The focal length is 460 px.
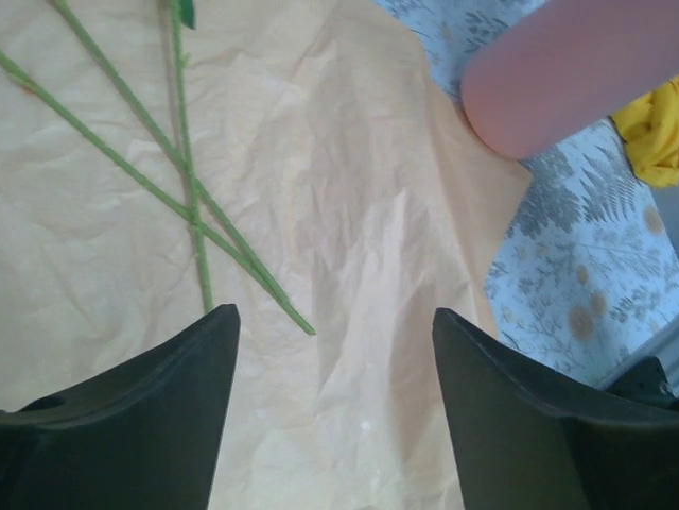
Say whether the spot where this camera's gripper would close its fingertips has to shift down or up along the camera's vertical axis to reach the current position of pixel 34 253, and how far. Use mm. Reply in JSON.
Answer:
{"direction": "up", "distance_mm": 21}

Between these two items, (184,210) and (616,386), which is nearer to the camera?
(184,210)

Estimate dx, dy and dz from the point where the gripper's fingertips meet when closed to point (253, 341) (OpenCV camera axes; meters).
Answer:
(-0.061, 0.041, 0.173)

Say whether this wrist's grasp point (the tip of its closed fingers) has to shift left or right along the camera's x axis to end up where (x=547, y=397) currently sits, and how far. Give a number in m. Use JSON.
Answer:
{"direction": "right", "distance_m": 0.036}

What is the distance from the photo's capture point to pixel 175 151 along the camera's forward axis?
0.320 meters

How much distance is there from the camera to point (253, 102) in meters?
0.359

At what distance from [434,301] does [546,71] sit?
22.0cm

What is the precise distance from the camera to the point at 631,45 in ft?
1.096

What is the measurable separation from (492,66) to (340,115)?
0.163 metres

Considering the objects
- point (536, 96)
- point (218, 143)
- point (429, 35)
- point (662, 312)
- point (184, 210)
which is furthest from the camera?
point (662, 312)

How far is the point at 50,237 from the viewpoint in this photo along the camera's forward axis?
0.276 meters

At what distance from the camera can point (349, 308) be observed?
0.349 m

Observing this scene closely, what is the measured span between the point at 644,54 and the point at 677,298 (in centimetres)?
37.7

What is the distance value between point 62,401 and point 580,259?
0.532 meters

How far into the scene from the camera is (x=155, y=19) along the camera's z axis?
13.33 inches

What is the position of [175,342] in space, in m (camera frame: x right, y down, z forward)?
(-0.039, 0.021, 0.110)

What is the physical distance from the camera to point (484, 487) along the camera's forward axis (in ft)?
0.316

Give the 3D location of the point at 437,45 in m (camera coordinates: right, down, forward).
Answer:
(0.102, -0.217, 0.471)

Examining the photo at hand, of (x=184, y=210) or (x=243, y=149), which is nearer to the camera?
(x=184, y=210)

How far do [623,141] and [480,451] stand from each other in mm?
626

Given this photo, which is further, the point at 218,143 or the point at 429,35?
the point at 429,35

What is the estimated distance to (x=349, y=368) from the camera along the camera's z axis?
0.344m

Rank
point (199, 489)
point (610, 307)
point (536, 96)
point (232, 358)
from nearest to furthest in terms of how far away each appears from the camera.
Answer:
1. point (199, 489)
2. point (232, 358)
3. point (536, 96)
4. point (610, 307)

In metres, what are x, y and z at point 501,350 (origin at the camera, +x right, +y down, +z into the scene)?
(0.037, 0.022, 0.104)

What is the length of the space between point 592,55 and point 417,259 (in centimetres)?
21.2

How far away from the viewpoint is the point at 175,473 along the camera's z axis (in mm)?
92

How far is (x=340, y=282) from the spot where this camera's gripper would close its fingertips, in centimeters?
20.1
